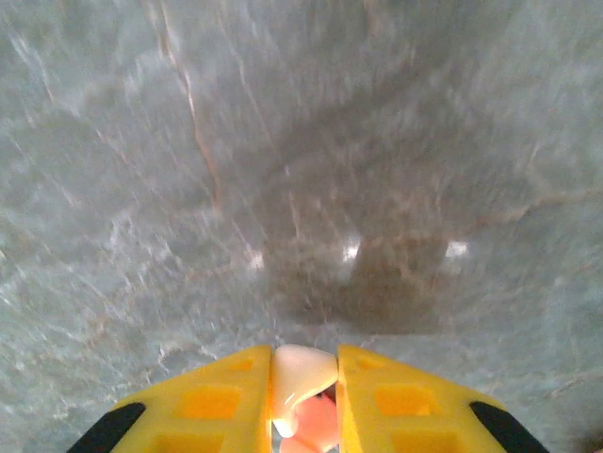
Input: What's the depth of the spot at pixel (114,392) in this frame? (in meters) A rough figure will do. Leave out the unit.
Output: 0.14
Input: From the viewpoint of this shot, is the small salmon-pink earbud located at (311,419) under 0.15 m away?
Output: Yes.
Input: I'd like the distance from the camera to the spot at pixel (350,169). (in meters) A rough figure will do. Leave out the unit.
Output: 0.08
